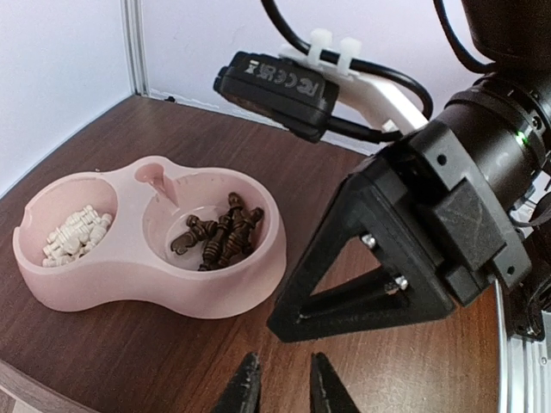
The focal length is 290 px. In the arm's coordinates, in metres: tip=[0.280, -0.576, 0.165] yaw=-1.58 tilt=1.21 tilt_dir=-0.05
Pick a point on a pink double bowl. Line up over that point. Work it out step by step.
Pink double bowl: at (150, 195)
Going straight down, the gripper lands at: (267, 410)
Error right in the picture ≈ -0.129 m
Error up in the picture ≈ 0.175 m
Picture right, in the arm's axes = (cos(yaw), sin(yaw)) = (cos(-1.58), sin(-1.58)) = (-0.009, -1.000)
Picture up, in the arm's axes = (-sin(yaw), cos(yaw)) = (1.000, -0.009)
Move = error right × picture right + error up × picture up = -0.129 × (-0.009, -1.000) + 0.175 × (1.000, -0.009) = (0.176, 0.127) m
Goal = tip + move = (0.280, -0.576) + (0.176, 0.127) = (0.456, -0.449) m
Distance to move = √(0.176² + 0.127²) = 0.217 m
Lined up to begin with (within 0.02 m)? 0.217 ≥ 0.02, so no
